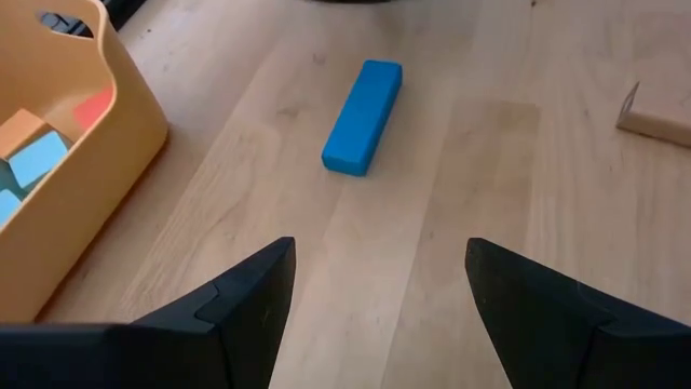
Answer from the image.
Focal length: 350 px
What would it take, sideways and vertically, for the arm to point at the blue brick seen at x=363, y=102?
left by 0.002 m and up by 0.039 m
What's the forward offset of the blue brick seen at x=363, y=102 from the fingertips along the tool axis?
0.113 m
